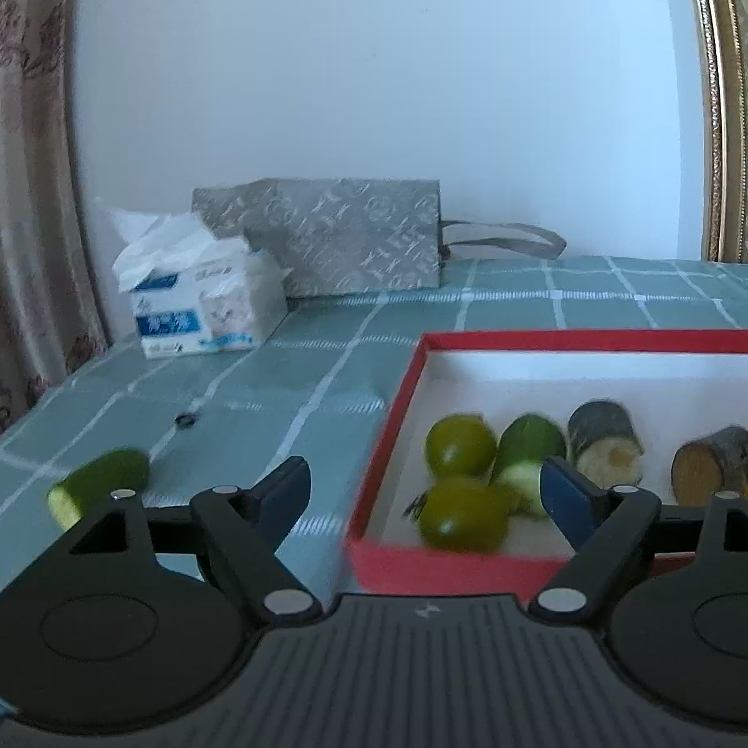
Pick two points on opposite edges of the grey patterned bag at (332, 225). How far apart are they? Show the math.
Actual size ≈ 12.3 cm
Opposite edges: (332, 179), (332, 294)
Apparent size = 294 − 179 = 115 px
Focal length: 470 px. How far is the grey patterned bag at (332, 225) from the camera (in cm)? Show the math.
Depth = focal length × actual size ÷ apparent size = 470 × 12.3 ÷ 115 = 50.3 cm
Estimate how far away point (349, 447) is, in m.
0.26
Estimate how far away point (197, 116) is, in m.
0.72
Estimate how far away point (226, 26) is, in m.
0.64
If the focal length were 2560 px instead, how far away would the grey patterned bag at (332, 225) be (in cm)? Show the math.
Depth = focal length × actual size ÷ apparent size = 2560 × 12.3 ÷ 115 = 273.8 cm
